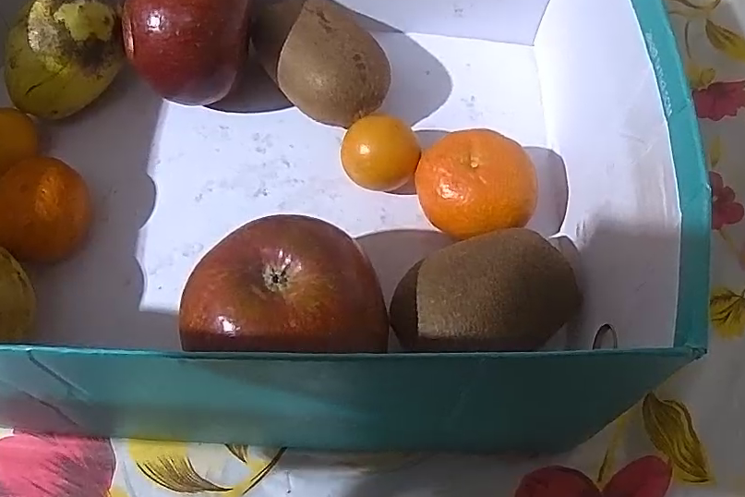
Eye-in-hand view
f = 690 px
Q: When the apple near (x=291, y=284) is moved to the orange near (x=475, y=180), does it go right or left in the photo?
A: right
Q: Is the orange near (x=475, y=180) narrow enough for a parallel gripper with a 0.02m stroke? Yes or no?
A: No
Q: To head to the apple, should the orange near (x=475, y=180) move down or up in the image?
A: down
